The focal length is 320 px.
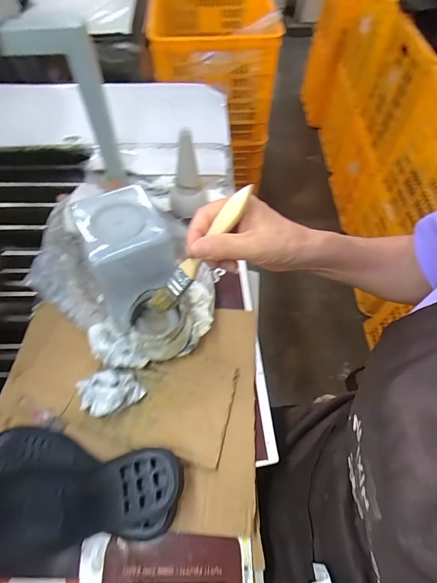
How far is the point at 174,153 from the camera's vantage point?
659mm

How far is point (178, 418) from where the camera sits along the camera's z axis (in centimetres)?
37.9

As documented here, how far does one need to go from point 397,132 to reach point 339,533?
122.4 cm

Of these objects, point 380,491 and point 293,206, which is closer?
point 380,491

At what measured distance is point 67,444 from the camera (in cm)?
36.7

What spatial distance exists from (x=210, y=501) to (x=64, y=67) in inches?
23.07

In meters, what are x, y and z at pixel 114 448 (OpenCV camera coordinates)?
(-0.117, 0.175, 0.364)

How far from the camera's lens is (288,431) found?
1.560 ft

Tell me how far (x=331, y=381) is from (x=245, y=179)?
95.0cm

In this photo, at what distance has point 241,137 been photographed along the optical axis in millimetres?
1292

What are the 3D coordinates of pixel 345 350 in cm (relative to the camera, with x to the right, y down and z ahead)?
(50.7, 23.4, 131.1)

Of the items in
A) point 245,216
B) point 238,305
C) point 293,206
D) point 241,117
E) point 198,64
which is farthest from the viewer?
point 293,206

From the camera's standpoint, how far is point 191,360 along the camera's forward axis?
0.423 metres

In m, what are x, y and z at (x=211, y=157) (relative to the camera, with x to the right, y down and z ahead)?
(-0.014, -0.281, 0.666)

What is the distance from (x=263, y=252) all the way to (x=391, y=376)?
0.132 meters

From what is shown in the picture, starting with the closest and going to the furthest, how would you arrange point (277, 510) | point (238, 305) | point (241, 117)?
1. point (277, 510)
2. point (238, 305)
3. point (241, 117)

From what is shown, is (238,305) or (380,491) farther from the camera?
(238,305)

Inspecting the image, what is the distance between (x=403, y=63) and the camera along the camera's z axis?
3.534 ft

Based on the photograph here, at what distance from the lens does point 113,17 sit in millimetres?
1297

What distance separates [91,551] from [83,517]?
0.181 feet

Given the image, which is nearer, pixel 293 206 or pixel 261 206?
pixel 261 206

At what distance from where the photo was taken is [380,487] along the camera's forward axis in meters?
0.186

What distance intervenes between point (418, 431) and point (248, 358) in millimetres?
261
